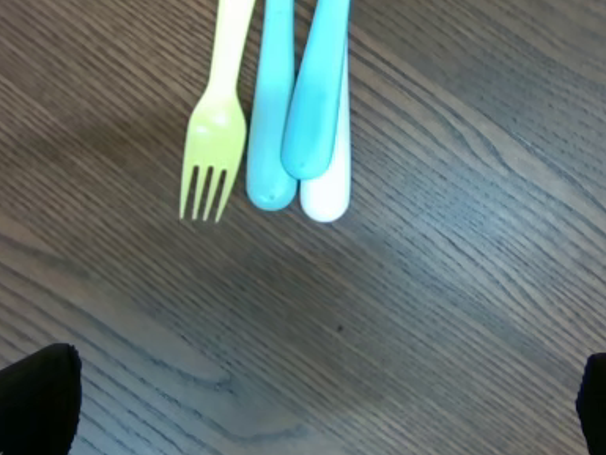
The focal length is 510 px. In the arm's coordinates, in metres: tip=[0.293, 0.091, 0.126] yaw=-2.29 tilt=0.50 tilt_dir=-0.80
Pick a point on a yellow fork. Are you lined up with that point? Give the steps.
Yellow fork: at (214, 136)
Going straight down, the gripper lands at: (318, 279)
Error right in the picture ≈ -0.046 m
Error up in the picture ≈ 0.063 m
Picture right, in the arm's axes = (cos(yaw), sin(yaw)) = (cos(-2.29), sin(-2.29)) = (-0.659, -0.752)
Picture up, in the arm's axes = (-sin(yaw), cos(yaw)) = (0.752, -0.659)
Move = error right * picture right + error up * picture up = -0.046 * (-0.659, -0.752) + 0.063 * (0.752, -0.659) = (0.078, -0.007) m
Goal = tip + move = (0.293, 0.091) + (0.078, -0.007) = (0.371, 0.084) m
Length of the move = sqrt(0.078^2 + (-0.007)^2) = 0.078 m
Lined up (within 0.02 m)? 0.078 >= 0.02, so no
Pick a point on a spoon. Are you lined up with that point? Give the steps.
Spoon: at (326, 189)
Going straight down, the gripper lands at: (318, 279)
Error right in the picture ≈ 0.003 m
Error up in the picture ≈ 0.040 m
Picture right, in the arm's axes = (cos(yaw), sin(yaw)) = (cos(-2.29), sin(-2.29)) = (-0.659, -0.752)
Picture up, in the arm's axes = (-sin(yaw), cos(yaw)) = (0.752, -0.659)
Move = error right * picture right + error up * picture up = 0.003 * (-0.659, -0.752) + 0.040 * (0.752, -0.659) = (0.028, -0.029) m
Goal = tip + move = (0.293, 0.091) + (0.028, -0.029) = (0.321, 0.062) m
Length of the move = sqrt(0.028^2 + (-0.029)^2) = 0.040 m
Lined up (within 0.02 m)? 0.040 >= 0.02, so no
